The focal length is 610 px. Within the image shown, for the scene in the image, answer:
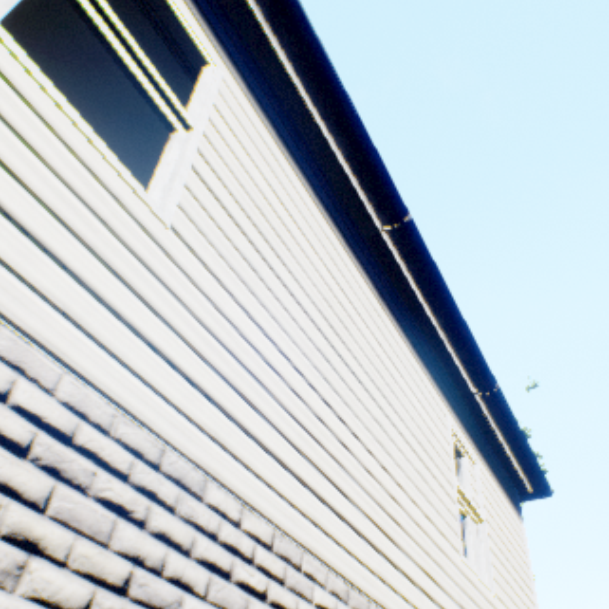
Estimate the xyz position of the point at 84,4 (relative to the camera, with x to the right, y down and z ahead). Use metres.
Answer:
(-0.98, -1.33, 3.01)

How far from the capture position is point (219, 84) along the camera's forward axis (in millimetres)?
3891

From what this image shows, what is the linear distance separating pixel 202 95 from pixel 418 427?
3190 mm

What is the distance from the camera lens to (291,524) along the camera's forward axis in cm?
291

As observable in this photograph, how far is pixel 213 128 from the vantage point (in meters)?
3.65

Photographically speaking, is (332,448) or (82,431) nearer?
(82,431)

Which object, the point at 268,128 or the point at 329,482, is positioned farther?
the point at 268,128

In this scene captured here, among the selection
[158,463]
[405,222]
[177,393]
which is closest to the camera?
[158,463]

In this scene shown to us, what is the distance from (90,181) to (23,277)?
2.02 feet

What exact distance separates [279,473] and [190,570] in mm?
845

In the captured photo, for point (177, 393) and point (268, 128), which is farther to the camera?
point (268, 128)

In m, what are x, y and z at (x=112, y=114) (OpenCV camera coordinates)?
(-1.45, -1.42, 5.02)

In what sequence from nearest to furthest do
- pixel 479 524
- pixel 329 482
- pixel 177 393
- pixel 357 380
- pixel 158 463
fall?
pixel 158 463, pixel 177 393, pixel 329 482, pixel 357 380, pixel 479 524

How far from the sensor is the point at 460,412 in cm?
684

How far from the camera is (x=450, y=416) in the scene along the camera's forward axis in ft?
21.0

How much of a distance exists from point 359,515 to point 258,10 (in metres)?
3.51

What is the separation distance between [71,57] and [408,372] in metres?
3.64

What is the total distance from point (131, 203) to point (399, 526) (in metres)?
2.81

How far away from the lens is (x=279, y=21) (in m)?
4.45

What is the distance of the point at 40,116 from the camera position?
7.92 ft

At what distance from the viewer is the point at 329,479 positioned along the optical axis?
135 inches

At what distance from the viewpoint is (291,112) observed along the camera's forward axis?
16.0ft

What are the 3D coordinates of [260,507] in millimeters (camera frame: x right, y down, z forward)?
(-196, 948, 2740)
